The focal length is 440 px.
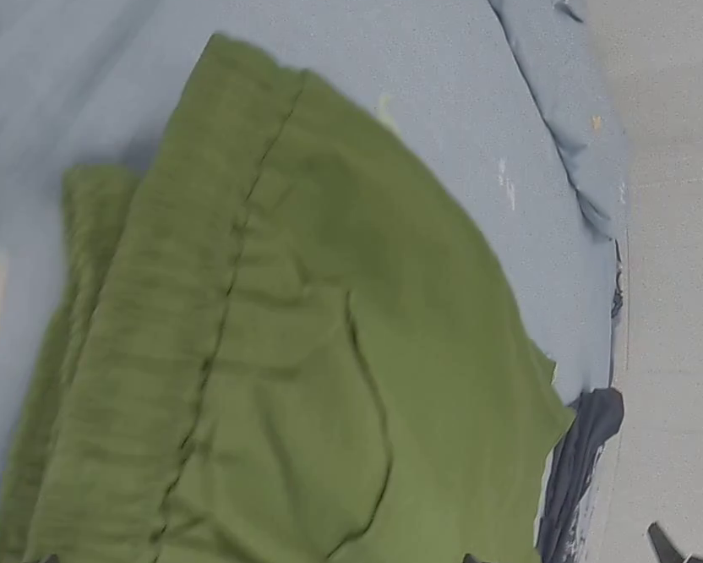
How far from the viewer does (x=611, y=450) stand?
34.35 inches

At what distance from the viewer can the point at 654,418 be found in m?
0.857

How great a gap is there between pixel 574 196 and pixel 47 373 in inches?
31.82

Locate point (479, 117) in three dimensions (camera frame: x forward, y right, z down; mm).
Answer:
(380, 114, -144)

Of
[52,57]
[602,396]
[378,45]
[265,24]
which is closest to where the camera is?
[52,57]

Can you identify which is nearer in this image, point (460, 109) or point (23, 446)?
point (23, 446)

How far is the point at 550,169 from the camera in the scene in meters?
0.593

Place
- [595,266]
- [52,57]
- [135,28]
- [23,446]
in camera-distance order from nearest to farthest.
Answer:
[23,446] < [52,57] < [135,28] < [595,266]

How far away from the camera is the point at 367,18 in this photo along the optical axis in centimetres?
25.3

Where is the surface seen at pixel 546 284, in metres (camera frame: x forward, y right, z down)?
(0.513, 0.231, -0.001)

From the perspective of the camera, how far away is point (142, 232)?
0.106m

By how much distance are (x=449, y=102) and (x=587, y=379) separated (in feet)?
1.954

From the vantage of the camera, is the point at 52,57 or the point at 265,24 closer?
the point at 52,57

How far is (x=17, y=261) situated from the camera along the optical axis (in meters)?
0.094

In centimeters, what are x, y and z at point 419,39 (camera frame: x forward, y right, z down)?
(30.6, 5.3, -17.5)

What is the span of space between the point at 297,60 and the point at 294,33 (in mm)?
16

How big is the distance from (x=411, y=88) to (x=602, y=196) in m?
0.594

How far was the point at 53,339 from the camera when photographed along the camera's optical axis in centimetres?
9.5

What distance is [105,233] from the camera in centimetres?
10.5

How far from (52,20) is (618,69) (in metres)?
1.882

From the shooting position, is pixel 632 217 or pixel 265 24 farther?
pixel 632 217

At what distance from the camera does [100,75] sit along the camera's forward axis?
11.9 cm

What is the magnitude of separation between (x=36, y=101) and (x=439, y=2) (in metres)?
0.355
